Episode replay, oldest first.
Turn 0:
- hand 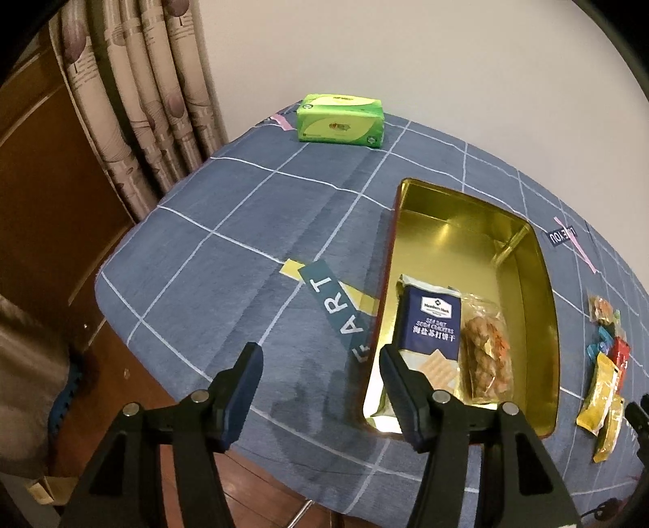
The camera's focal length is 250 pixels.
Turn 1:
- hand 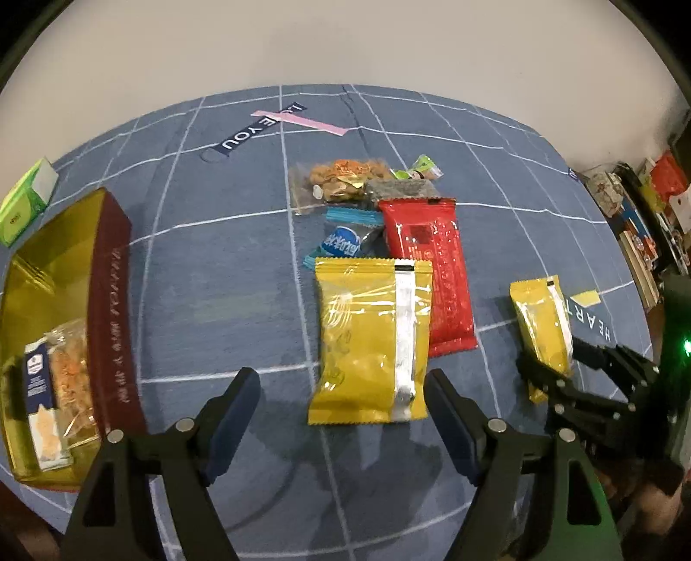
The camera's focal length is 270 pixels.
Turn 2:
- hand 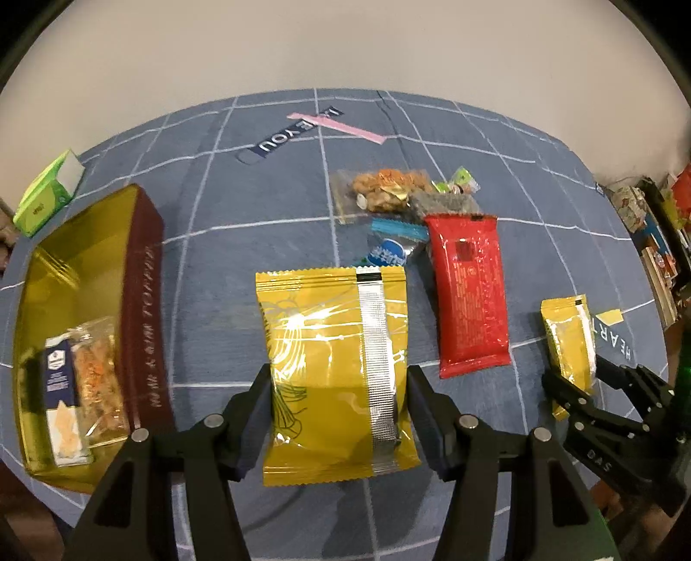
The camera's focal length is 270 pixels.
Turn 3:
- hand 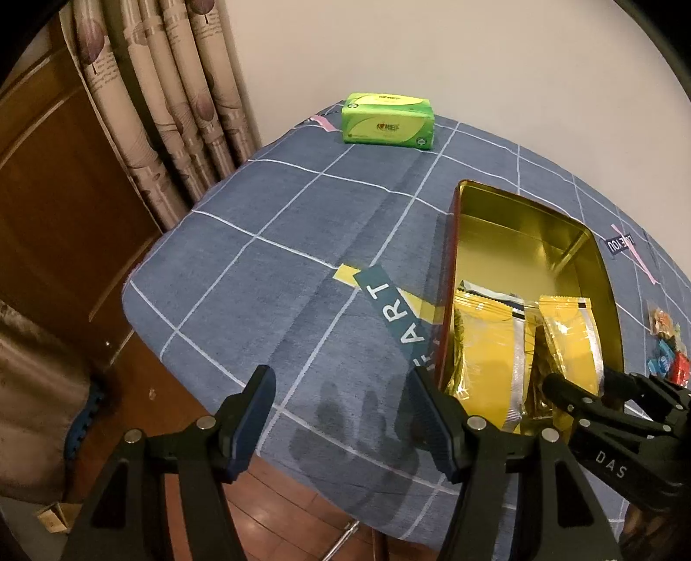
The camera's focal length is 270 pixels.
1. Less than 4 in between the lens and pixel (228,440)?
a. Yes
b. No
a.
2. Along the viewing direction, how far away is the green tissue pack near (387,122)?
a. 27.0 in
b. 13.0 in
b.
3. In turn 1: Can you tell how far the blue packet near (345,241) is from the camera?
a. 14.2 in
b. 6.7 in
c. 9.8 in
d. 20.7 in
b.
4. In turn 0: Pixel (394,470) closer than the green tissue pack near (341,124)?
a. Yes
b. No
a.
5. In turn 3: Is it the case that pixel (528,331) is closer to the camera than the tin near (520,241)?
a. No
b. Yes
b.
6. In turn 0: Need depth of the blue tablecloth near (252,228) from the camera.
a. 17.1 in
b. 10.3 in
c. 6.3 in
b.
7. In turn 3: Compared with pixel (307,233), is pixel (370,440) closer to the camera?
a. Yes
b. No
a.
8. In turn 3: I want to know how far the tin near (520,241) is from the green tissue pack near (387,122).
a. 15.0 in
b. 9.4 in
b.
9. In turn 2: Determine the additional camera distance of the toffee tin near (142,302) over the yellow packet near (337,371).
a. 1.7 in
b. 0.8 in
a.
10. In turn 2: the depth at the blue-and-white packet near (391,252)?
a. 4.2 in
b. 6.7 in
b.
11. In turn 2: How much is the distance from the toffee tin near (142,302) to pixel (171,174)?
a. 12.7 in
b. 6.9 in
b.
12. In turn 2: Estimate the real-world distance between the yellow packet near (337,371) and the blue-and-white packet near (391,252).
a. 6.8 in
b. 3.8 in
b.
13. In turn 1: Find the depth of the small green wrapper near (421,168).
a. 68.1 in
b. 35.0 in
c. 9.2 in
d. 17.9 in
c.
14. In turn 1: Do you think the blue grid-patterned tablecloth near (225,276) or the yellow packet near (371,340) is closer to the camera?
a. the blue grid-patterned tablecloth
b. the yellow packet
b.
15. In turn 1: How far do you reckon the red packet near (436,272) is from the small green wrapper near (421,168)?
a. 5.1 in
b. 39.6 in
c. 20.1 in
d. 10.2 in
a.
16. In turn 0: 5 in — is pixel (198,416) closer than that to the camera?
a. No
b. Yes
b.
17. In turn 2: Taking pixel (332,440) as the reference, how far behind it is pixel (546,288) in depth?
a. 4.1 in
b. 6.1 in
a.
